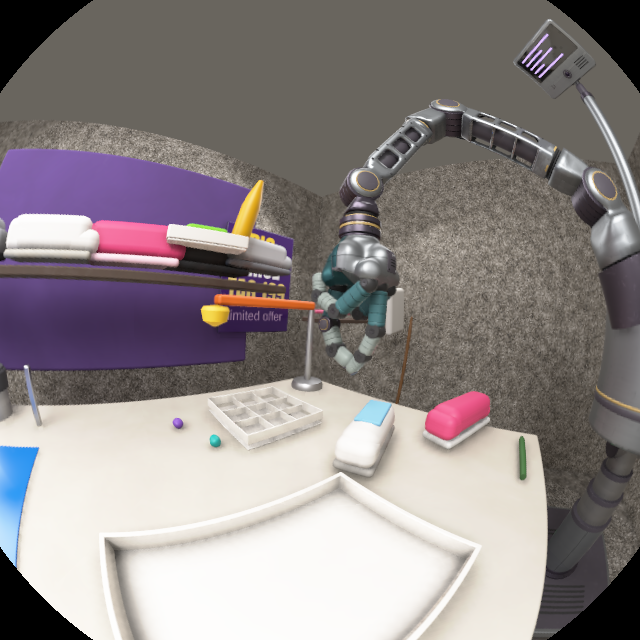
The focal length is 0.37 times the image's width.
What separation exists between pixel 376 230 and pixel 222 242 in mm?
483

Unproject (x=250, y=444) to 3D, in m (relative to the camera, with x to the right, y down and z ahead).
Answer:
(-0.152, 0.272, 0.453)

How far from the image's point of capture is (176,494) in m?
0.26

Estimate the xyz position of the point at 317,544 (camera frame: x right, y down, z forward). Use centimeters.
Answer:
(-0.3, 29.1, 20.9)

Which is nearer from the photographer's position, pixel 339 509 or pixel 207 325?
pixel 339 509

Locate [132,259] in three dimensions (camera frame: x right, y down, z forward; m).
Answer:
(-0.545, -0.176, 0.521)

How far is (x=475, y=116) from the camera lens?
0.36m

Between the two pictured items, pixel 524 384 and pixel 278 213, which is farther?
pixel 278 213

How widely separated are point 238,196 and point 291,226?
3.996 ft

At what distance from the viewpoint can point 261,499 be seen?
0.966 feet

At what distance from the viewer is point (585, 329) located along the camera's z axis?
84.8 centimetres

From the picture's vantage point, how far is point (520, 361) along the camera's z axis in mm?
1203

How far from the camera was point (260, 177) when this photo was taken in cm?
191.4

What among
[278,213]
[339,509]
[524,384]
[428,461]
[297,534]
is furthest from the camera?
[278,213]

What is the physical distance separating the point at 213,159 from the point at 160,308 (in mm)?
1498

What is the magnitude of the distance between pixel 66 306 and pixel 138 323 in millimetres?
350

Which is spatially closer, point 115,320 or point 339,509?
point 339,509

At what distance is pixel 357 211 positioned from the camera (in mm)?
409

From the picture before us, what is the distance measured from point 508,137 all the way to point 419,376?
5.636 feet

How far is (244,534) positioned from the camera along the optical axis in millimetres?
211

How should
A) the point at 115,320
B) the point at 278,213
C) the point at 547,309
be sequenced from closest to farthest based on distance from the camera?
the point at 115,320 < the point at 547,309 < the point at 278,213

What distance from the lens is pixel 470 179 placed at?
139.4cm

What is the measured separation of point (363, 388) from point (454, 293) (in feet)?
3.84
